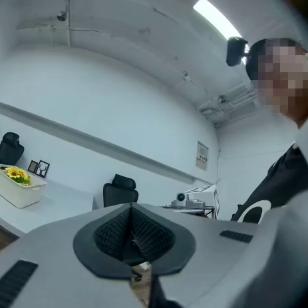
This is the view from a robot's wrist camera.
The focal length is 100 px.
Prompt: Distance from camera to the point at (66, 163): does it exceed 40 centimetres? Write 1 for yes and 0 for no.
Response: 1

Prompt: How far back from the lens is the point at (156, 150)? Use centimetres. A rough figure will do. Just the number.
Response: 144

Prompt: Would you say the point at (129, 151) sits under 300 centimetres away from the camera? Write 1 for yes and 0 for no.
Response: 1

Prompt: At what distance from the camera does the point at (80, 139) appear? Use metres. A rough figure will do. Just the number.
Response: 1.06

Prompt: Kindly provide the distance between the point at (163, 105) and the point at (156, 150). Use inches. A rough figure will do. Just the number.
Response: 33

